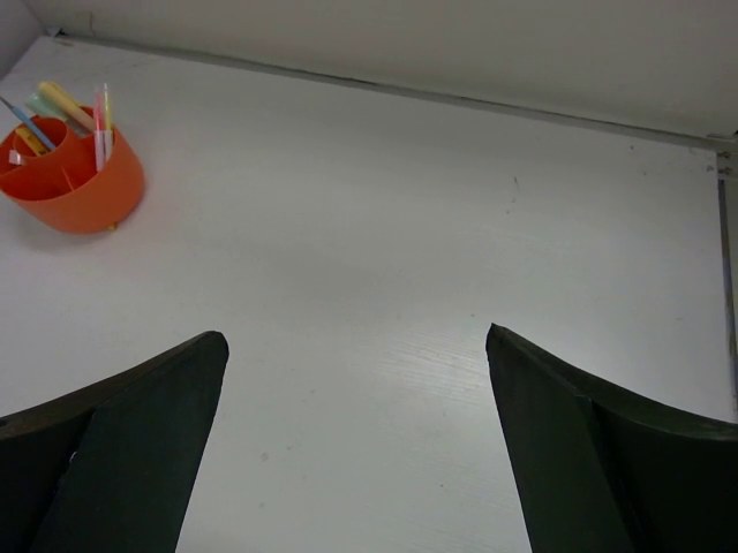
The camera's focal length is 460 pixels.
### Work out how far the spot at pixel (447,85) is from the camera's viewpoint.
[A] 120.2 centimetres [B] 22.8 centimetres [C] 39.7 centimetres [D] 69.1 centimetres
[D] 69.1 centimetres

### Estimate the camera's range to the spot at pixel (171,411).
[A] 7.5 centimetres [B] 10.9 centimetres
[B] 10.9 centimetres

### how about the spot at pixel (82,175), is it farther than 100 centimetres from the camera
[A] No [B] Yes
[A] No

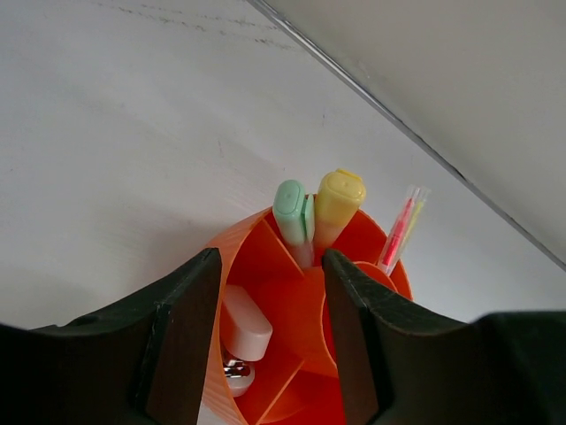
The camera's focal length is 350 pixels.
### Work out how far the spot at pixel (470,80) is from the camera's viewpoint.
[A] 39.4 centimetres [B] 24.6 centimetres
[A] 39.4 centimetres

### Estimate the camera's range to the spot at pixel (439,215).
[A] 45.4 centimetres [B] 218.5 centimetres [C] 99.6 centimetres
[A] 45.4 centimetres

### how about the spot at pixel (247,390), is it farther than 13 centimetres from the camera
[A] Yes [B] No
[A] Yes

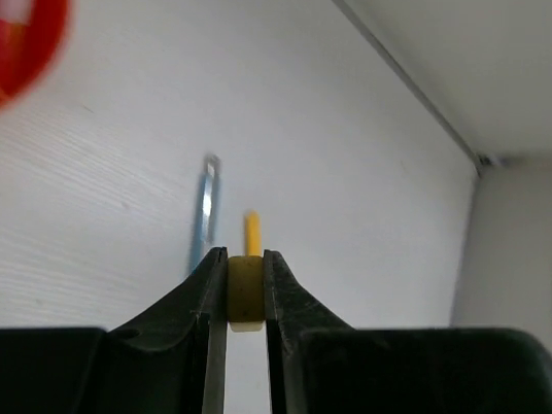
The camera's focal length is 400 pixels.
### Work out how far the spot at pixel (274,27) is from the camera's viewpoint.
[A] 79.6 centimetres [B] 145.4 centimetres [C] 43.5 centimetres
[C] 43.5 centimetres

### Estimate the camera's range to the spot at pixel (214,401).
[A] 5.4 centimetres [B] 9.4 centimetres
[B] 9.4 centimetres

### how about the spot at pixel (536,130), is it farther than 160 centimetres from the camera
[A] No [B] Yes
[A] No

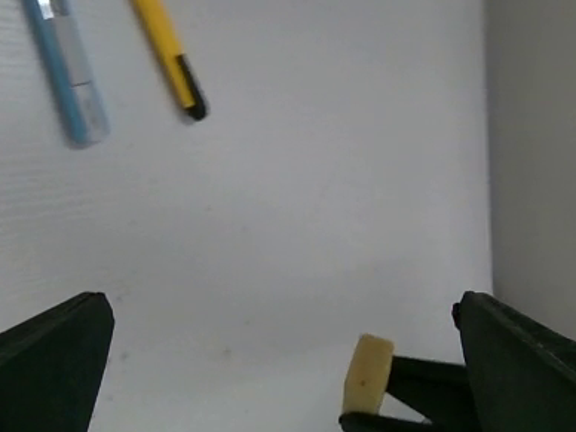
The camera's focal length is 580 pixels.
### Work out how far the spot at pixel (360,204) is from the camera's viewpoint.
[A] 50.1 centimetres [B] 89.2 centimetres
[A] 50.1 centimetres

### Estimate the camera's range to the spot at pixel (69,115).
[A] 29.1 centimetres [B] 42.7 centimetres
[A] 29.1 centimetres

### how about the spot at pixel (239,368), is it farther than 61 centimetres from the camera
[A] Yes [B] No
[B] No

